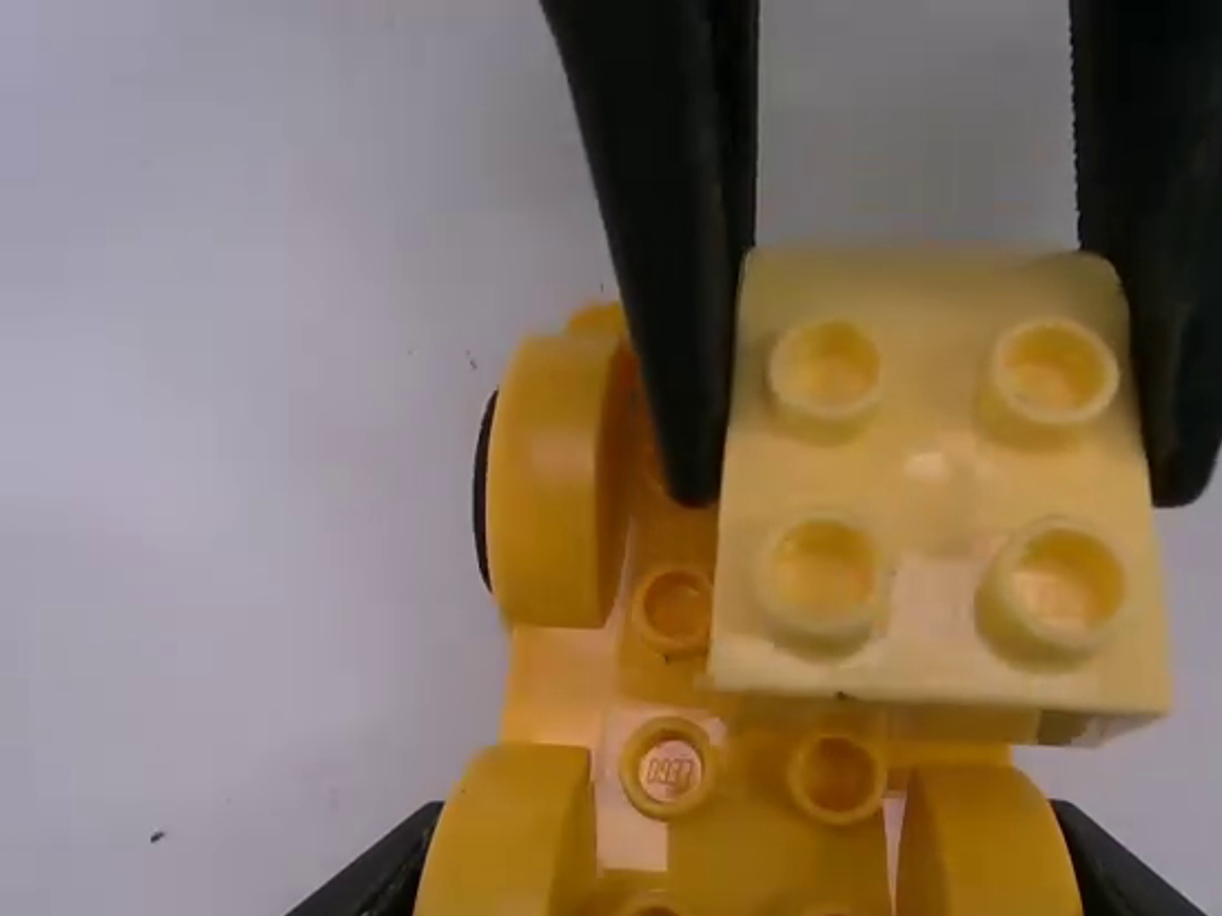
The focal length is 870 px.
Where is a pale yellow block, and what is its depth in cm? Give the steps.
Position in the image: (939, 471)
Opposite edges: (727, 463), (1147, 489)
Size in the image = √((1147 − 727)² + (489 − 463)²) = 421 px
Actual size ≈ 3.2 cm
Distance = focal length × actual size / size in the image = 870 × 3.2 / 421 = 6.6 cm
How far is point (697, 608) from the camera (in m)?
0.09
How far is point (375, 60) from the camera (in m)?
0.16
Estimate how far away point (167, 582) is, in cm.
12.2
